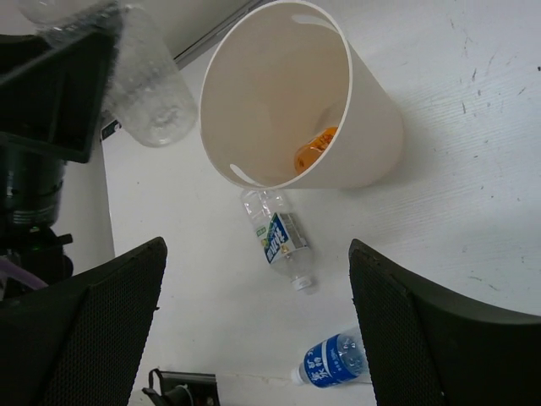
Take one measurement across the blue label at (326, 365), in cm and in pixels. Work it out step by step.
Real size: about 6.2 cm
Edge pixels: (318, 344), (335, 384)
Size in the image = sqrt((335 - 318)^2 + (384 - 344)^2) = 43 px
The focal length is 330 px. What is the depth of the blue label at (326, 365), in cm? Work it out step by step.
Depth = focal length * real size / size in the image = 330 * 6.2 / 43 = 47.6 cm
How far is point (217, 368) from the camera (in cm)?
70.9
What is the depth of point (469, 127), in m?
0.445
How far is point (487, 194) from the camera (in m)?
0.432
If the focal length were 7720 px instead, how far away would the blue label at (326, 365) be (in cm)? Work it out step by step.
Depth = focal length * real size / size in the image = 7720 * 6.2 / 43 = 1113.1 cm
